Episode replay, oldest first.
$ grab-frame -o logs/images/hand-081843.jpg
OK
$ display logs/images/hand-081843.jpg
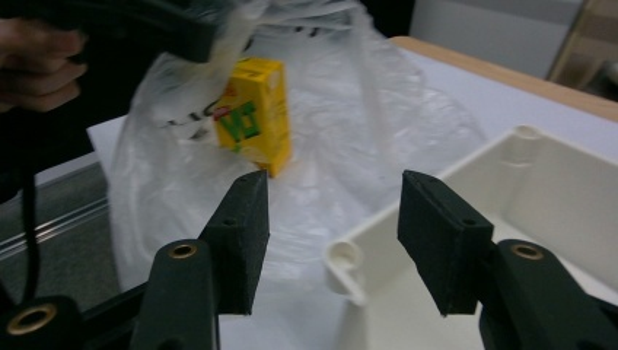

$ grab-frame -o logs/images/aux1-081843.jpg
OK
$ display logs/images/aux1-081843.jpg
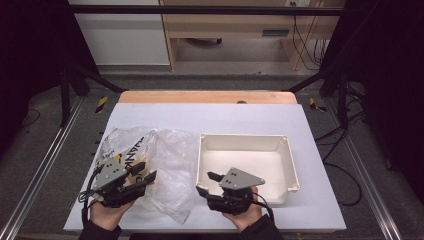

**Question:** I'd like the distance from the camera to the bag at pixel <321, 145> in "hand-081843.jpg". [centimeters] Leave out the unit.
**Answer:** 35.0

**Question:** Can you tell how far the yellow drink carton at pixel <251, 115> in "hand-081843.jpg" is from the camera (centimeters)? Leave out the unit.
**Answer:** 28.2

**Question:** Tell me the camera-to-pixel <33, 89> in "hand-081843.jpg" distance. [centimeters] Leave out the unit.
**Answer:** 19.1

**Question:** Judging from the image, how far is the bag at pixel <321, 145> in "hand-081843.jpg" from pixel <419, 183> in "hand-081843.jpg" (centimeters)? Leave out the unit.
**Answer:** 26.0

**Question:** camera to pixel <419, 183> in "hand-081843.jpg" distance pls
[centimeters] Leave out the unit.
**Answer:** 9.2

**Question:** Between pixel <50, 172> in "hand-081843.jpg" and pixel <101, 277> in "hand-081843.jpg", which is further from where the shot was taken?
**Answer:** pixel <50, 172> in "hand-081843.jpg"

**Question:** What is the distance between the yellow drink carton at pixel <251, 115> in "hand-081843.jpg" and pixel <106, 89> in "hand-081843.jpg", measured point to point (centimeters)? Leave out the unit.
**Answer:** 100.2

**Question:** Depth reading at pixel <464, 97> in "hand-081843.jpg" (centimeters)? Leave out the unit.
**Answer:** 42.1

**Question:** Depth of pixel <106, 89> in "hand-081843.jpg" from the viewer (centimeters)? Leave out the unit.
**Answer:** 103.7

